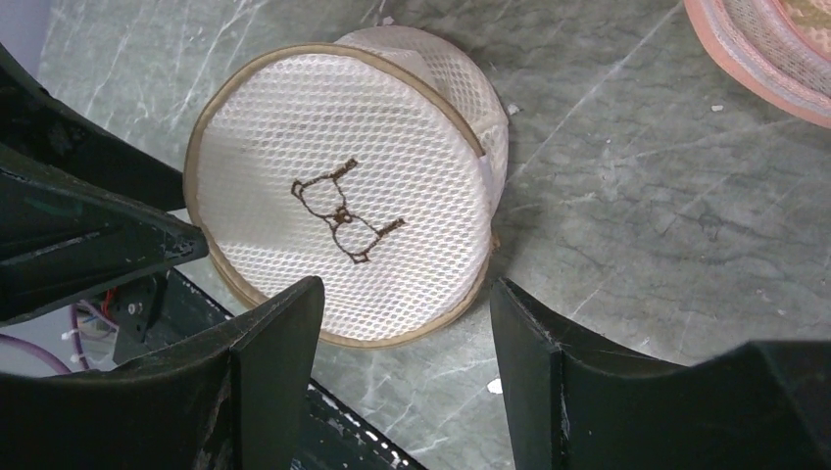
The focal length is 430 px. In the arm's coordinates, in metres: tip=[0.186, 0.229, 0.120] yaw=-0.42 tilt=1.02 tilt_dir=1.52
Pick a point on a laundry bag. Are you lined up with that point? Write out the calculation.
Laundry bag: pixel (347, 162)
Going straight down, the gripper lands at: (509, 274)
Gap right in the picture ≈ -0.051 m
Gap up in the picture ≈ 0.055 m
Picture right, in the arm's axes = (cos(yaw), sin(yaw)) = (cos(-0.42), sin(-0.42)) = (0.913, -0.408)
Picture up, in the arm's axes = (-sin(yaw), cos(yaw)) = (0.408, 0.913)
Move = gap right × picture right + gap up × picture up = -0.051 × (0.913, -0.408) + 0.055 × (0.408, 0.913) = (-0.024, 0.071) m
Target = tip + move = (0.186, 0.229) + (-0.024, 0.071) = (0.162, 0.300) m
Length of the move = √((-0.024)² + 0.071²) = 0.075 m
Lined up (within 0.02 m)? 0.075 ≥ 0.02, so no
